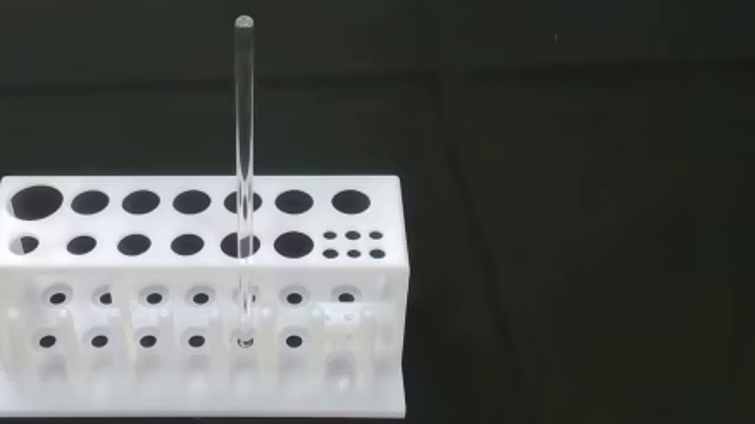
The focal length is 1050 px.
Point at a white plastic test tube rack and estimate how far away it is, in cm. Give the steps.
Location: (109, 276)
Opposite edges: (192, 178), (192, 414)
Apparent size = 414 - 178 = 236 px
Real size ≈ 13.1 cm
Depth = focal length × real size / apparent size = 1050 × 13.1 / 236 = 58.3 cm
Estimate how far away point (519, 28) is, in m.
0.863
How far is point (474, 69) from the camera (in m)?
0.821
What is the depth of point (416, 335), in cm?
62.5
